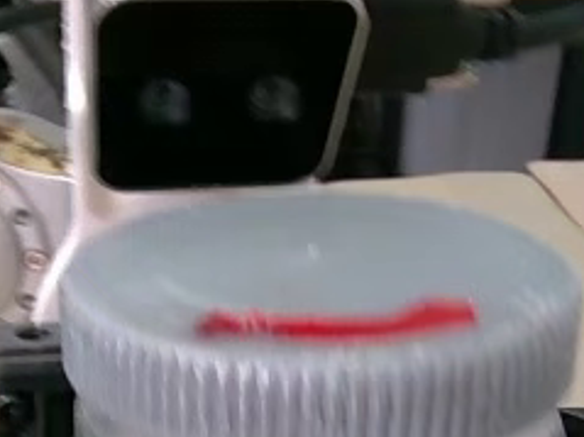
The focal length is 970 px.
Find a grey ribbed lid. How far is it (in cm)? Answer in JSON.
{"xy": [426, 396], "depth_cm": 8.2}
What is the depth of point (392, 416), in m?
0.081
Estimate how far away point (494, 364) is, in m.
0.085
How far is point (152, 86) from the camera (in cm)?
14.0
